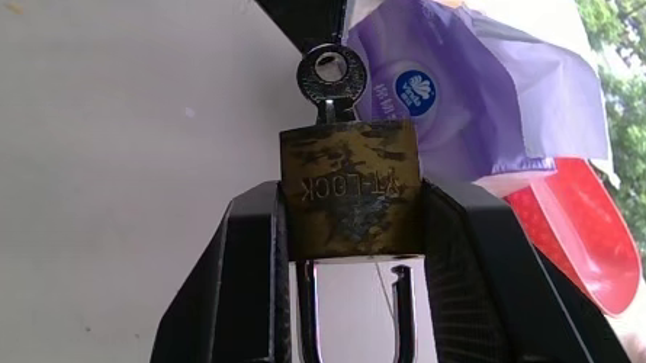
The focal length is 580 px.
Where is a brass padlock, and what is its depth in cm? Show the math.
Pixel: (352, 173)
Endpoints: (280, 154), (415, 148)
Span in pixels = √((415 − 280)² + (154 − 148)²) = 135 px
Real span ≈ 2.3 cm
Depth = focal length × real span ÷ span in pixels = 580 × 2.3 ÷ 135 = 9.9 cm
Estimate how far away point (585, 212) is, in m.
0.388
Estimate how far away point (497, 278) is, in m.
0.067
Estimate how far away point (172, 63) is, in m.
0.266
